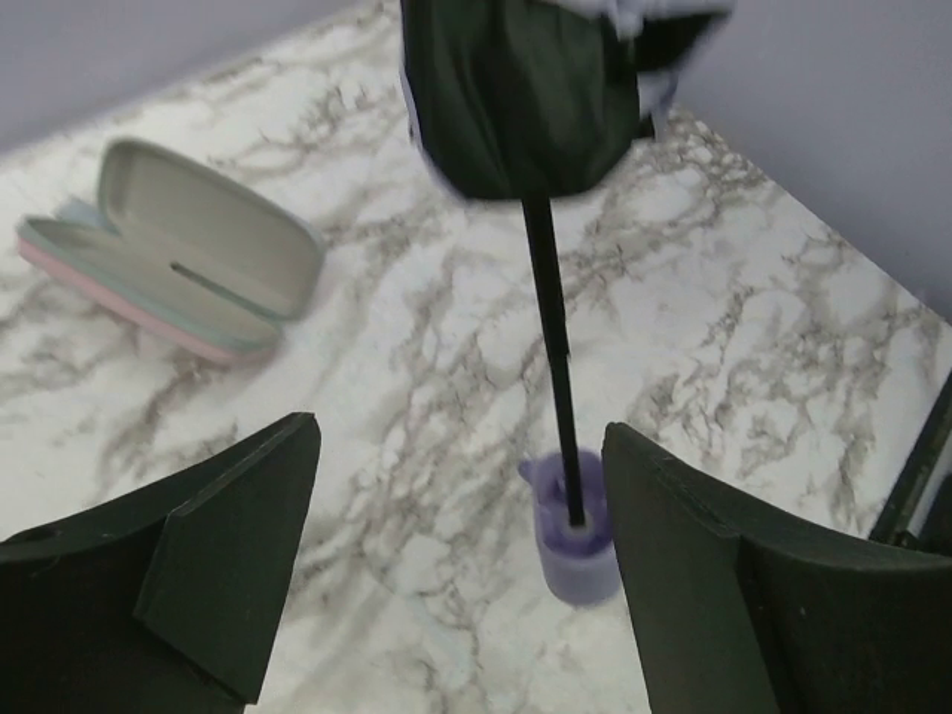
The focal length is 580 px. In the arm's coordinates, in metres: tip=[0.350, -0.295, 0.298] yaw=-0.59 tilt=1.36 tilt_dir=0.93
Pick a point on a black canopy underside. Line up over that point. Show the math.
Black canopy underside: at (519, 97)
Going straight down, the gripper lands at: (382, 579)
Gap right in the picture ≈ -0.001 m
Gap up in the picture ≈ 0.040 m
Picture right, in the arm's axes = (cos(yaw), sin(yaw)) = (cos(-0.59), sin(-0.59)) = (0.831, -0.556)
Picture up, in the arm's axes = (-sin(yaw), cos(yaw)) = (0.556, 0.831)
Move = gap right · picture right + gap up · picture up = -0.001 · (0.831, -0.556) + 0.040 · (0.556, 0.831) = (0.021, 0.034) m
Goal = tip + move = (0.350, -0.295) + (0.021, 0.034) = (0.371, -0.261) m
Length of the move = √(0.021² + 0.034²) = 0.040 m
Already lined up (within 0.02 m)? 0.040 ≥ 0.02, so no
